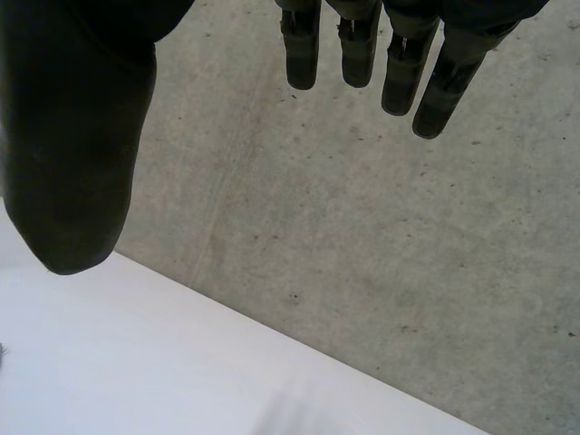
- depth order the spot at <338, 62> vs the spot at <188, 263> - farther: The spot at <188, 263>
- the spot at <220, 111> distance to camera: 699mm
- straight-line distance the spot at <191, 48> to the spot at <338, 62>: 296mm
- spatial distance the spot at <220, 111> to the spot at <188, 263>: 312mm
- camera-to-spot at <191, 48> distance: 707mm
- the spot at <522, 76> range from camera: 559mm
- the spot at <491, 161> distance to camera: 578mm
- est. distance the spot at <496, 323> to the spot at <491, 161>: 270mm
